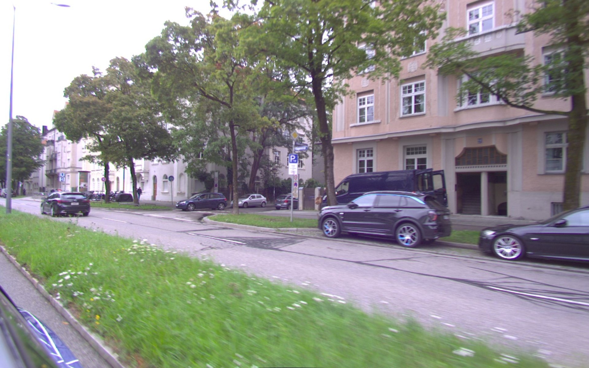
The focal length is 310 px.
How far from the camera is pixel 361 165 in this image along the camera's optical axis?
71.1 feet

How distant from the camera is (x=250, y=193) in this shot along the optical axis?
120 feet

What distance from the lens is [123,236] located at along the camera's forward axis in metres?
10.4

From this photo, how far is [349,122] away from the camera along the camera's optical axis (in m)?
21.6

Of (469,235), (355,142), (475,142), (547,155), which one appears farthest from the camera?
(355,142)

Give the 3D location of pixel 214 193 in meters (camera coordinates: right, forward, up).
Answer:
(-7.86, 32.08, -1.02)

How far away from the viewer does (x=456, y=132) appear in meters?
16.9

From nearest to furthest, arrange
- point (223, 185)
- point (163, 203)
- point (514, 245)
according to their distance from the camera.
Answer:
point (514, 245), point (223, 185), point (163, 203)

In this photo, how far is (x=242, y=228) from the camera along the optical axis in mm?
13690

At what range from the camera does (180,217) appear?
20.1 meters

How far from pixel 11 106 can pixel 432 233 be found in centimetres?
1764

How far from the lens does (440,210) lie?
28.9ft

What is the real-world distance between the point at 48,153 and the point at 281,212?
83.0 meters

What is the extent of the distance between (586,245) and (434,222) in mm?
3096

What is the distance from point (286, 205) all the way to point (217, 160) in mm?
7214

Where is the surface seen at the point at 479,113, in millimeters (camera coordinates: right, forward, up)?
(9963, 16100, 3554)

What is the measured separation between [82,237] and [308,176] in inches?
1711

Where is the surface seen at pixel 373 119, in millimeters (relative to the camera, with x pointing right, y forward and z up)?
(6829, 25143, 5062)

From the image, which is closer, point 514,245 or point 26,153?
point 514,245

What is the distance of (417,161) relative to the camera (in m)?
18.7

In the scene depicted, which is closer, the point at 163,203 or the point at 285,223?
the point at 285,223

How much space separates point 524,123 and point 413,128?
5223 millimetres

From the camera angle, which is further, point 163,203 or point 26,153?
point 26,153
